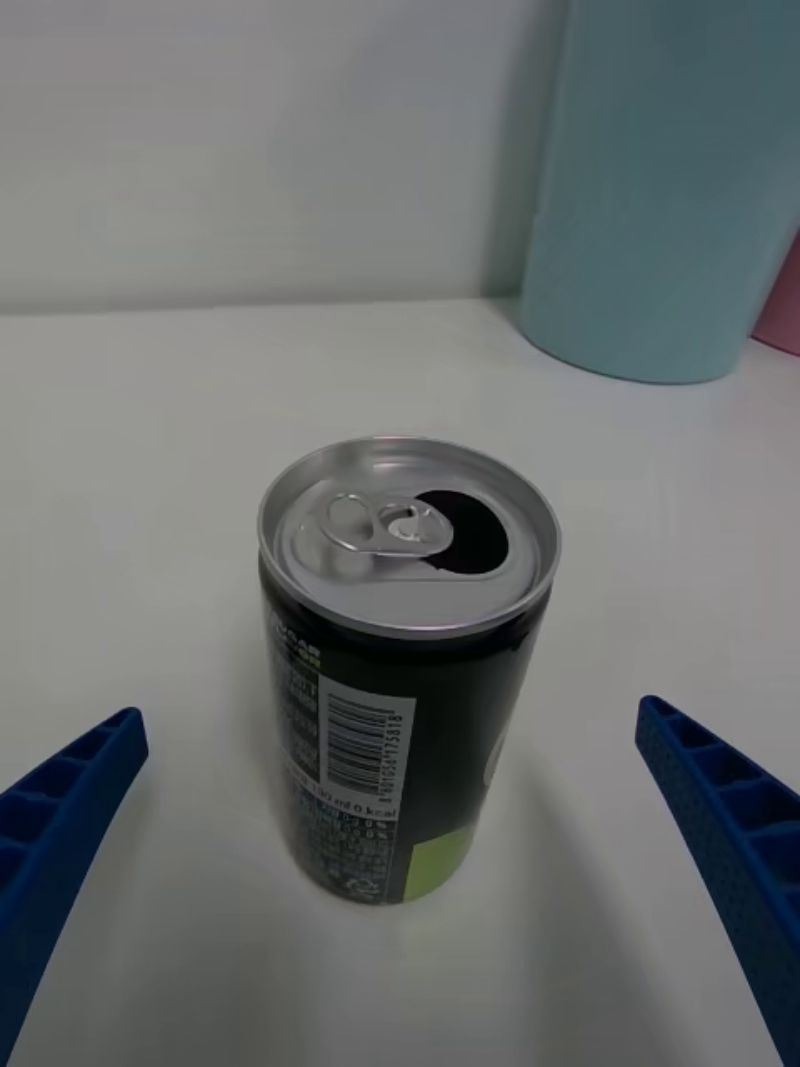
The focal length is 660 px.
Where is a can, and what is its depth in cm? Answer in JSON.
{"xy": [405, 667], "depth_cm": 10.1}
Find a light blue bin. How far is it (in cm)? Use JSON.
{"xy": [659, 185], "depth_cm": 32.9}
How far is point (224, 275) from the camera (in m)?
0.44
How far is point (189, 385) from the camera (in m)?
0.36
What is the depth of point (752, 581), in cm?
25.6
